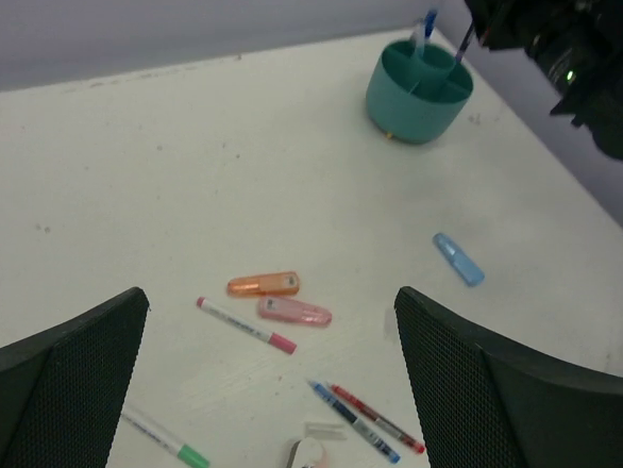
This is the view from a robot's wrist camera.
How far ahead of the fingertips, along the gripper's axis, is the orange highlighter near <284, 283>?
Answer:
8.5 inches
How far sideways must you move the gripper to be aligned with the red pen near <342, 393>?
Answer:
Right by 2.6 inches
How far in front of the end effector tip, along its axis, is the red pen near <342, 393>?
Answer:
4.0 inches
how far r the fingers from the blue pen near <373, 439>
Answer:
13.7 inches
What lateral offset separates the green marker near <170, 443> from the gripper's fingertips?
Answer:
Left by 4.1 inches
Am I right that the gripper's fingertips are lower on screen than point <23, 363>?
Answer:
No
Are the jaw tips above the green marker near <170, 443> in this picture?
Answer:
Yes
